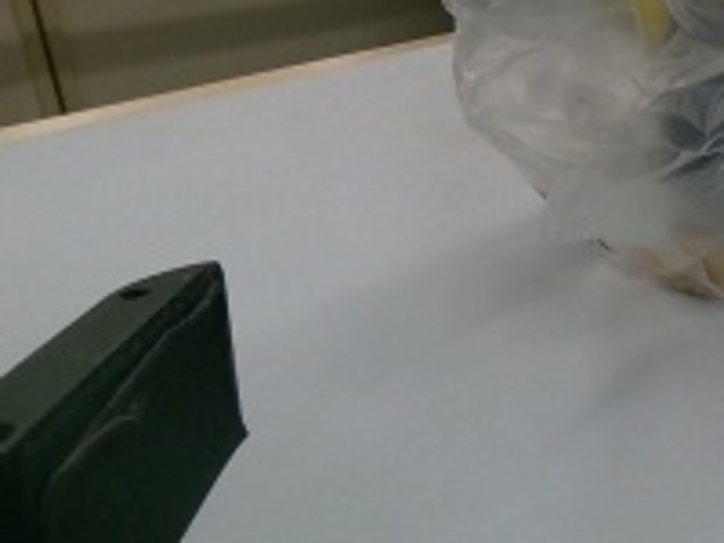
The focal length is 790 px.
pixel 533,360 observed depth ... 26.3 cm
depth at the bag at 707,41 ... 20.8 cm
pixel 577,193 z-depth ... 24.1 cm
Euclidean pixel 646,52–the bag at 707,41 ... 1.9 cm
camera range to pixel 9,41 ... 150.0 cm
